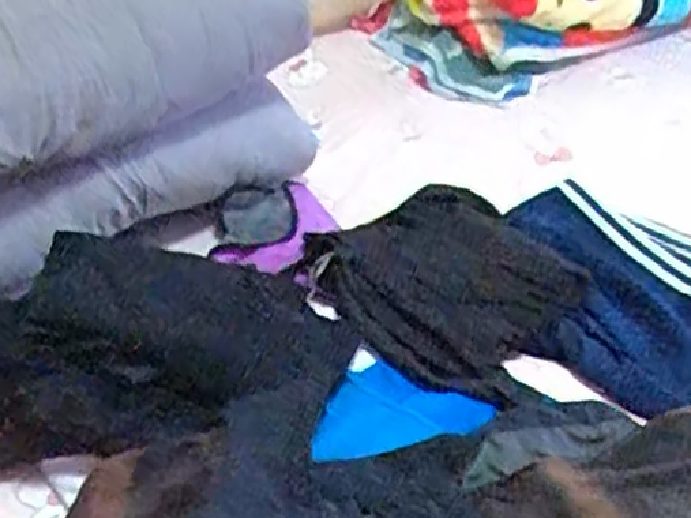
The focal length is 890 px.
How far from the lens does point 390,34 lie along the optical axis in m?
1.777

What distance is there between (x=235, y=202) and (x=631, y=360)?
0.564 metres

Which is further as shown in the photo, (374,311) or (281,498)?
(374,311)

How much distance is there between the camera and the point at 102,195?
113.4 centimetres

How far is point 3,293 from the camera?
3.377ft

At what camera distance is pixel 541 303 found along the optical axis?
101.0 centimetres

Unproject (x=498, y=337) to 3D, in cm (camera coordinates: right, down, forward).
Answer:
(17.1, 8.8, 98.9)

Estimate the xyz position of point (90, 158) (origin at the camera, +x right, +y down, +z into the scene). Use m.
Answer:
(-0.308, -0.119, 1.114)

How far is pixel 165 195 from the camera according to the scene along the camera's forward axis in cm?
118.3

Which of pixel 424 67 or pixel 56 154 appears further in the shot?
pixel 424 67

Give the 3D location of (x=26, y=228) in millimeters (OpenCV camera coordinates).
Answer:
(-371, -34, 1065)

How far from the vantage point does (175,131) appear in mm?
1163

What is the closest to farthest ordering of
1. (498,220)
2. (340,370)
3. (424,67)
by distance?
(340,370) < (498,220) < (424,67)

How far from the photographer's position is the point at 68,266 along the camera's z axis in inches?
40.59

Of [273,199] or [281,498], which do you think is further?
[273,199]

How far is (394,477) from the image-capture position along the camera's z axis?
29.76 inches

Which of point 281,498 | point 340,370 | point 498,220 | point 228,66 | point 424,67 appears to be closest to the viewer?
point 281,498

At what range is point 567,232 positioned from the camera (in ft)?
3.485

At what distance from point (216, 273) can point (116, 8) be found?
1.128ft

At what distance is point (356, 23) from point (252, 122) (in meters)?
0.655

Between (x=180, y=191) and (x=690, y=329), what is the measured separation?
0.657 m

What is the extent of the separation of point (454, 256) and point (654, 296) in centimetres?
23.6

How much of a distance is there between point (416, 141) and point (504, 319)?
0.520 metres
